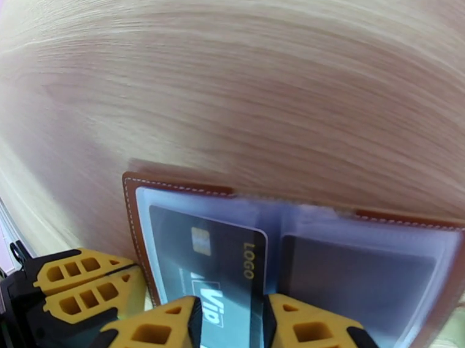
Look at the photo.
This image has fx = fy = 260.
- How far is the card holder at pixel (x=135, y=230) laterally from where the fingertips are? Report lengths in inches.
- Left: 2.0 inches
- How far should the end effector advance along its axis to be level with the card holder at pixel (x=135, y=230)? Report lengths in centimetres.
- Around 4.3 centimetres
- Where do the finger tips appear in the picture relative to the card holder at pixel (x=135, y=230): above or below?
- Below
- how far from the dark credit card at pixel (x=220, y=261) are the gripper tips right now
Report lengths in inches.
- Around 0.7 inches
